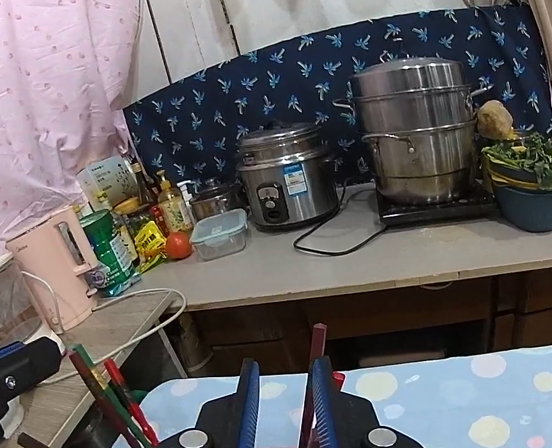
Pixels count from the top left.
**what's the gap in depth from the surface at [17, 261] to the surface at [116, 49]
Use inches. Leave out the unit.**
19.7

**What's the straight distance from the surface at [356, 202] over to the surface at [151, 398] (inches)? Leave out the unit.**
30.2

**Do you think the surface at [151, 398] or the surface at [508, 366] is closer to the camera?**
surface at [508, 366]

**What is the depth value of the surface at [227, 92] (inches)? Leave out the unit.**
44.8

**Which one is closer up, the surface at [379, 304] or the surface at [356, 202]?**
surface at [379, 304]

